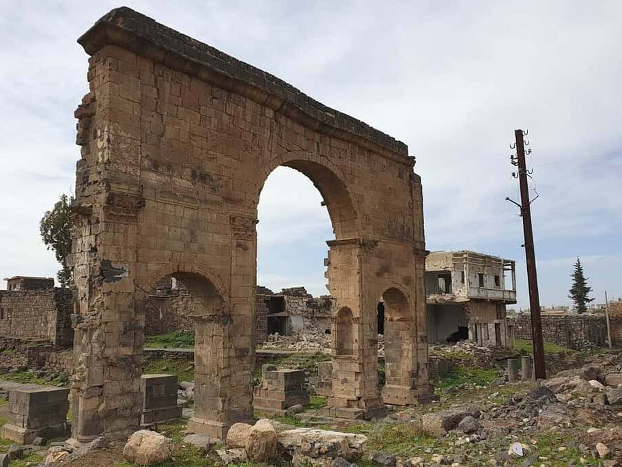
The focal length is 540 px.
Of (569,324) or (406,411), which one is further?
(569,324)

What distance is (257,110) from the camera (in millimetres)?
11482

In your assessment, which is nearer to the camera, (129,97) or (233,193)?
(129,97)

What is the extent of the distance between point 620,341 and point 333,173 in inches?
1435

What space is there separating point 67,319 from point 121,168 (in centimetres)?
1611

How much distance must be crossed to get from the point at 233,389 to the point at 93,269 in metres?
3.53

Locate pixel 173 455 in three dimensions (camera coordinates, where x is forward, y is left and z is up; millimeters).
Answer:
(7896, 2022, -3257)

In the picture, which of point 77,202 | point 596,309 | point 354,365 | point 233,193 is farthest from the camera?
point 596,309

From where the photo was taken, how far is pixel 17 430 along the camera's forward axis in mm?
10735

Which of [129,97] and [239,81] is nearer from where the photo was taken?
[129,97]

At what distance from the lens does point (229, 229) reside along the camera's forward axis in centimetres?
1062

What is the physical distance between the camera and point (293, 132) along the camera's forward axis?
40.9 feet

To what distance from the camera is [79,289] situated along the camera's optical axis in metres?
8.66

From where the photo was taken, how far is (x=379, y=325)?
3130 cm

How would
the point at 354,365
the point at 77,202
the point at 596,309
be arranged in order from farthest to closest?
1. the point at 596,309
2. the point at 354,365
3. the point at 77,202

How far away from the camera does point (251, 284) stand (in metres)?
10.9

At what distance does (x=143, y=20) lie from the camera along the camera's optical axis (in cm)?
922

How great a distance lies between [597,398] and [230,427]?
6.86 meters

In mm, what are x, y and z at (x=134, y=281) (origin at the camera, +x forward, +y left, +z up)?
(8850, 2913, -790)

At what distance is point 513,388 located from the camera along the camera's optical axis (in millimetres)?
15204

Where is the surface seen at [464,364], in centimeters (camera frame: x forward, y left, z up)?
(2212, -624, -530)

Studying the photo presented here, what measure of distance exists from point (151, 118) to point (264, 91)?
2.85 m

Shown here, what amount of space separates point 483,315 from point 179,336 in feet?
54.7
